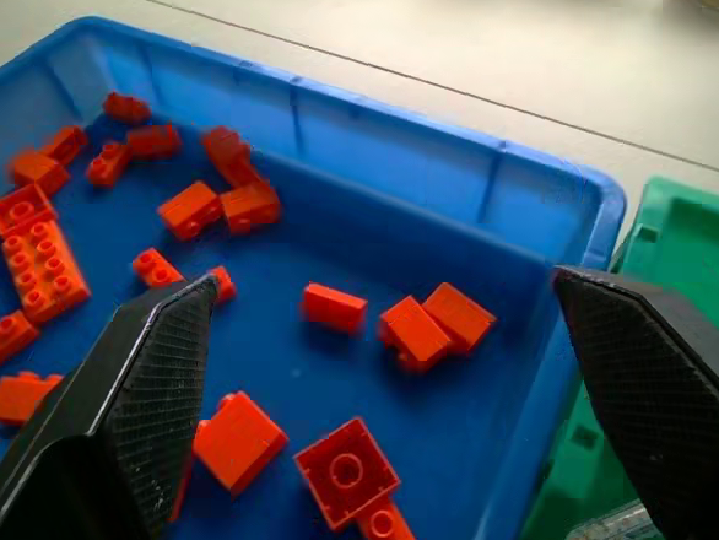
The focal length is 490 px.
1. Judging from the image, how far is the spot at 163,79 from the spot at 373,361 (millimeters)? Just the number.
220
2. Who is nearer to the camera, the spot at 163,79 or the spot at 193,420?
spot at 193,420
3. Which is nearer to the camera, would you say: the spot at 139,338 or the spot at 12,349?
spot at 139,338
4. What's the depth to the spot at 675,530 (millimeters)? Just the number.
67
